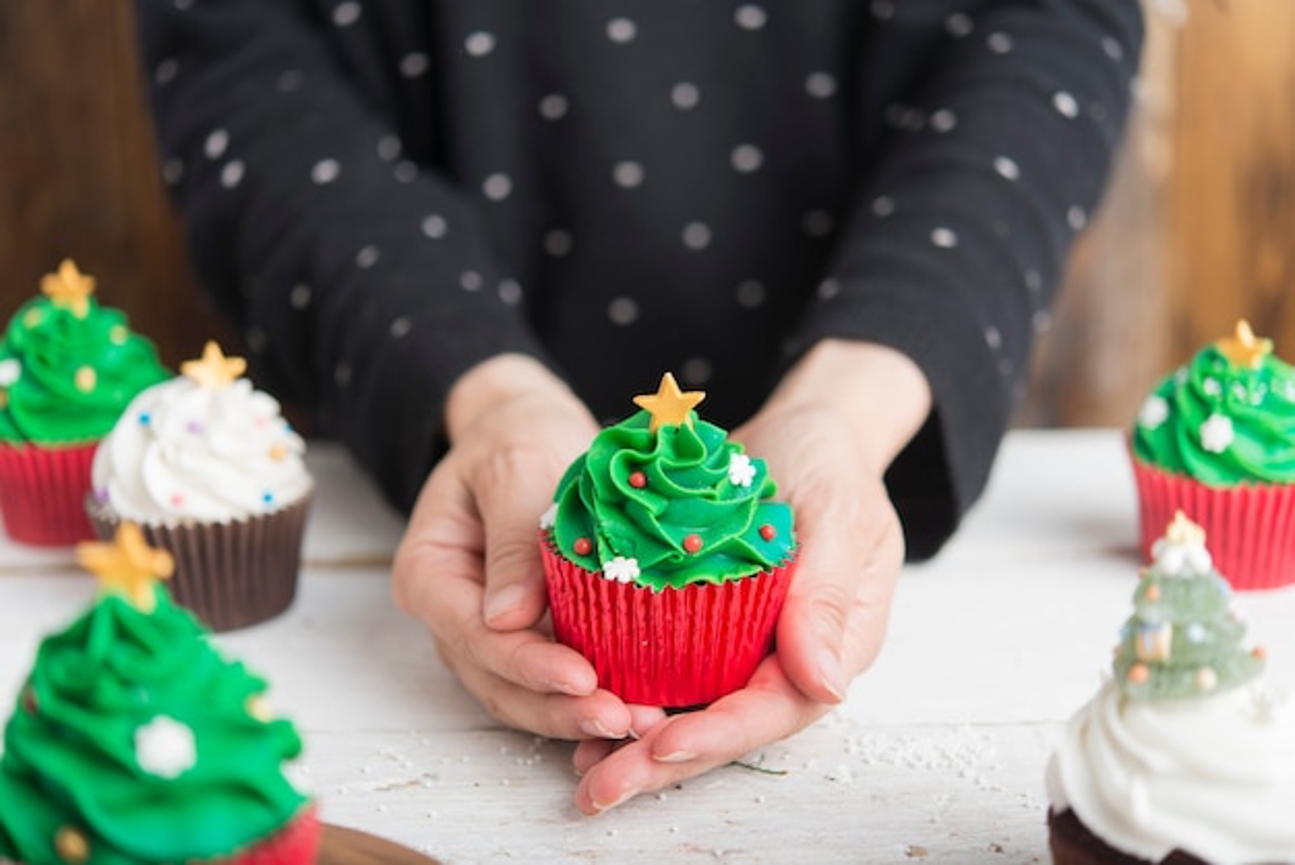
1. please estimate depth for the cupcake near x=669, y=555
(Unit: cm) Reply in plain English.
Seen from the camera, the cupcake near x=669, y=555 lies at a depth of 65.3 centimeters.
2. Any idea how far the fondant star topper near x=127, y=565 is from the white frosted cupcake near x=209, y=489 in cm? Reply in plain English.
Measured in 3D, the distance from the fondant star topper near x=127, y=565 to the white frosted cupcake near x=209, y=489 is 22.0 centimeters.
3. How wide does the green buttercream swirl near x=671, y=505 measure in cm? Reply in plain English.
For the green buttercream swirl near x=671, y=505, the width is 6.5 centimeters.
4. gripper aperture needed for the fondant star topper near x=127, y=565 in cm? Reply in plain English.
The real-world width of the fondant star topper near x=127, y=565 is close to 2.0 centimeters.
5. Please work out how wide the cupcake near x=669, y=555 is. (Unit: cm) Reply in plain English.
To grasp the cupcake near x=669, y=555, the gripper must open about 6.8 centimeters.
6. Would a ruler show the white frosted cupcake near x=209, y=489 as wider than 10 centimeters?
No.
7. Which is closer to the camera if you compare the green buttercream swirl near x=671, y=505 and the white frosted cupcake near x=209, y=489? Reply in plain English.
Comparing the green buttercream swirl near x=671, y=505 with the white frosted cupcake near x=209, y=489, the nearer to the camera is the green buttercream swirl.
